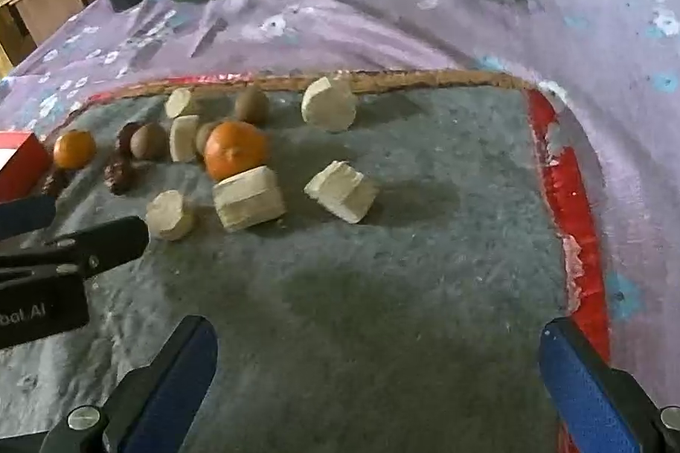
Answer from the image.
(1) Slicing the image top to bottom at a point between the bigger orange near 235,146 and the pale cut cylinder near 338,187, would the bigger orange near 235,146 be in the left or right half?
Solution: Left.
(2) From which side of the photo should a sideways-moving cover start so that the pale cut cylinder near 338,187 stays visible longer than the bigger orange near 235,146, left or right?
Solution: Left.
